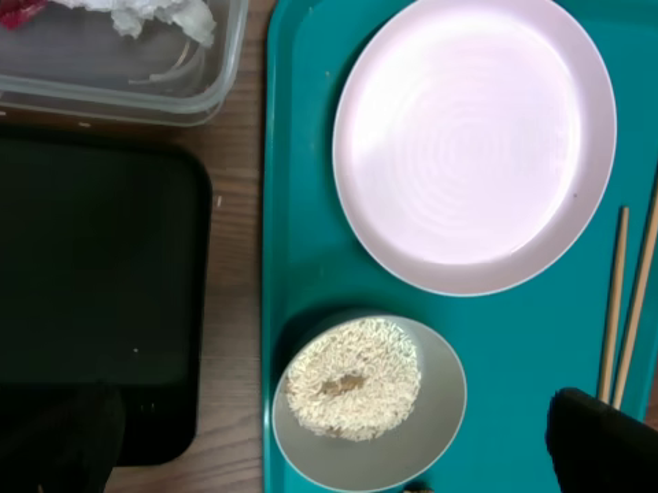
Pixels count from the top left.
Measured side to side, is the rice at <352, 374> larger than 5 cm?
yes
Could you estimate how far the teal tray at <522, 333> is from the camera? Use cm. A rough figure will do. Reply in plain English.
From where the picture was taken, the teal tray at <522, 333> is about 33 cm away.
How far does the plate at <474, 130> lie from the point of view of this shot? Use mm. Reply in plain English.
In camera coordinates, the plate at <474, 130> has a depth of 283 mm.
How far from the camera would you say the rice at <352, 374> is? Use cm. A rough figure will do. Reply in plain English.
From where the picture was taken, the rice at <352, 374> is about 29 cm away.
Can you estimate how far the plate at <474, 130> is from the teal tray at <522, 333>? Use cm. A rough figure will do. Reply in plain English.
Measured point to point, the teal tray at <522, 333> and the plate at <474, 130> are 16 cm apart.
